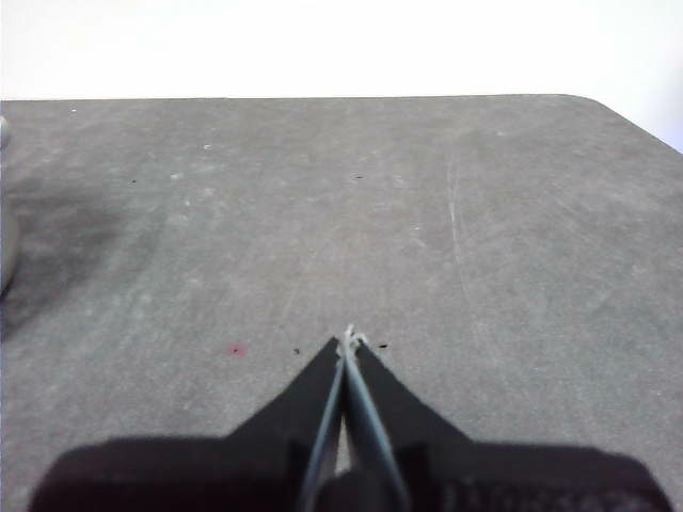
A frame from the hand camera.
Compute the norm of the vector from the pot located at (5,241) to the spot at (122,258). Use centimetres.

7.7 centimeters

Report the point-to-point distance between the spot at (176,169) and the spot at (286,193). Use centimetres.

13.1 centimeters

Distance from camera: which is greater, the pot located at (5,241) or the spot at (273,37)?

the spot at (273,37)

Find the distance between the spot at (213,329) and the camera. Use centimetres.

30.7 centimeters

Next: the spot at (111,478) or the spot at (122,258), which is closer to the camera?

the spot at (111,478)

